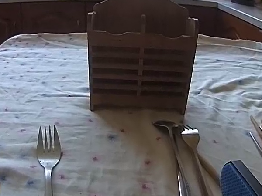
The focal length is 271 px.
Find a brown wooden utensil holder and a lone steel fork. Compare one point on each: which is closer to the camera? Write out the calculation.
Brown wooden utensil holder: pixel (143, 56), depth ≈ 35.3 cm
Lone steel fork: pixel (50, 192), depth ≈ 24.1 cm
Compare the depths: 24.1 < 35.3
Answer: lone steel fork
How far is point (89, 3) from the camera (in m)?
1.36
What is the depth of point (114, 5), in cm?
38.7
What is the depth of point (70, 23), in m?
1.40
